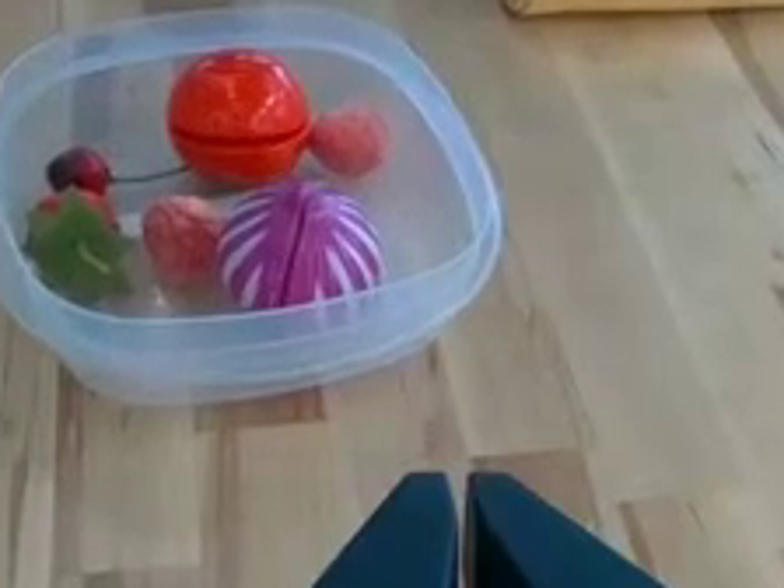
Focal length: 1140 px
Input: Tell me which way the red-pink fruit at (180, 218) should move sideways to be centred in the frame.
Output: Right.
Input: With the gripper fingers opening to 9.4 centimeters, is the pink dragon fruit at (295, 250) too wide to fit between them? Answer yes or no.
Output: No.
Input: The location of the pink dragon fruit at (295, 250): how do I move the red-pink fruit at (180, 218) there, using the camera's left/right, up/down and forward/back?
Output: Right by 4.2 centimeters, down by 1.2 centimeters, back by 2.1 centimeters.
